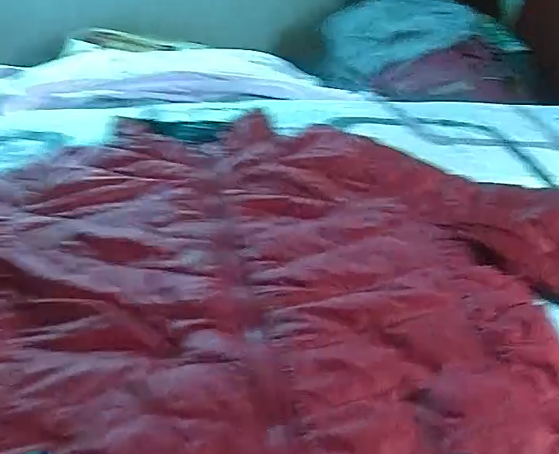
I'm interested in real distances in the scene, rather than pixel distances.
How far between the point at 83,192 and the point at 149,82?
44.2cm

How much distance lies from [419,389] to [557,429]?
0.087 meters

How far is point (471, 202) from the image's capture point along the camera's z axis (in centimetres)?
54.8

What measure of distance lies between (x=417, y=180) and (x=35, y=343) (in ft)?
1.275

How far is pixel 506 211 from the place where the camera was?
52.6 cm

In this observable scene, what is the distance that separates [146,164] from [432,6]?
1.495 metres

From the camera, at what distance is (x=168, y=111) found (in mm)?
760

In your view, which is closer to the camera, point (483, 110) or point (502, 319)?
point (502, 319)

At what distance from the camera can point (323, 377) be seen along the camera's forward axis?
1.080 ft

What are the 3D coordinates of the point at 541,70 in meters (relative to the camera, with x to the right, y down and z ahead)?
(0.809, -0.509, 1.685)

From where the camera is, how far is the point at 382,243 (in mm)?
469

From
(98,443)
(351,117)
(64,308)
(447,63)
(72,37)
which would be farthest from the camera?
(72,37)

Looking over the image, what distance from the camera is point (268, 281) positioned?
413 mm

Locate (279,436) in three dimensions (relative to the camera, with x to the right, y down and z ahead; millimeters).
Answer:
(0, 106, 289)

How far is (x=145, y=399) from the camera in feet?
1.009

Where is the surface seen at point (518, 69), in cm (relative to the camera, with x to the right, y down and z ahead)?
(68.8, -47.4, 159.2)

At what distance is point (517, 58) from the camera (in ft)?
5.233

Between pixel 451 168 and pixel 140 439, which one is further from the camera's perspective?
pixel 451 168

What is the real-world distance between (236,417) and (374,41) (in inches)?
62.70

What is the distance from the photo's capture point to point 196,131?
0.658m

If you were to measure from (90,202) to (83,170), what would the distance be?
60mm

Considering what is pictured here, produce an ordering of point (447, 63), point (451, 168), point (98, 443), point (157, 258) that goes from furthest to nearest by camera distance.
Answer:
1. point (447, 63)
2. point (451, 168)
3. point (157, 258)
4. point (98, 443)

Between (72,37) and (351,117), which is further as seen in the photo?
(72,37)
